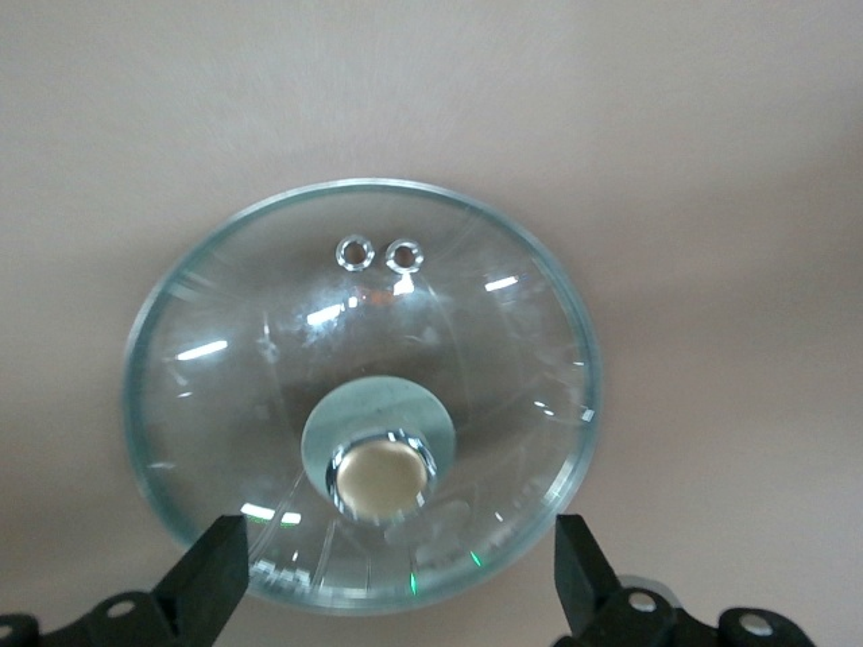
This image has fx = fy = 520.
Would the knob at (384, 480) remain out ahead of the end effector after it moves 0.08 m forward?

no

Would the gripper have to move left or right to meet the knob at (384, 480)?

left

